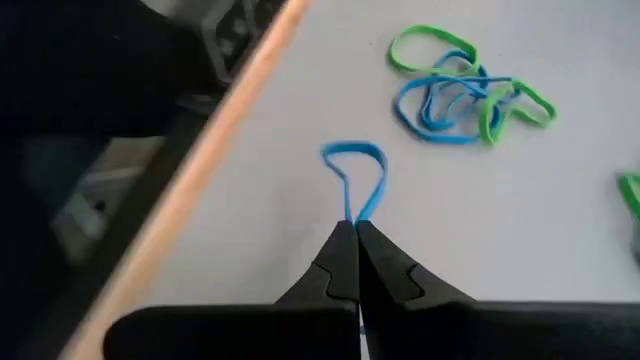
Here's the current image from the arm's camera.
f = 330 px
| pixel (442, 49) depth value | 25.0 cm |
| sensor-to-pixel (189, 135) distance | 20.6 cm |
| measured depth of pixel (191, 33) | 17.2 cm |
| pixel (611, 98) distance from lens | 24.5 cm |
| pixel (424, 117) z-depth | 22.1 cm |
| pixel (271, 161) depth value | 20.4 cm |
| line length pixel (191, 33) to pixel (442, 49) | 18.1 cm |
